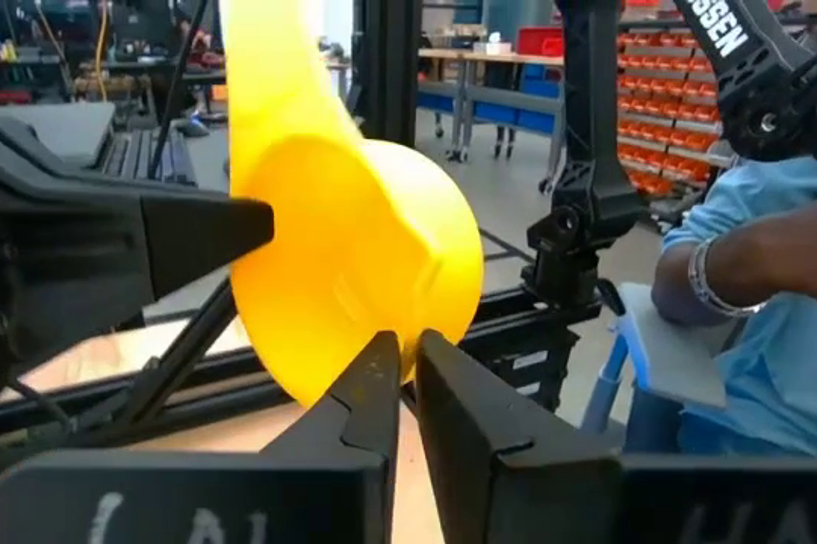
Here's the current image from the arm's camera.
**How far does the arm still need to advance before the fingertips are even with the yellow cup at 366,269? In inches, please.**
0.8 inches

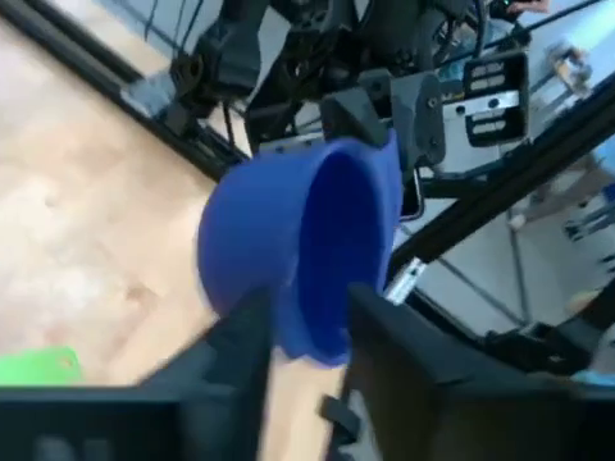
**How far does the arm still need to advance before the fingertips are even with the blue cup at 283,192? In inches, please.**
1.3 inches

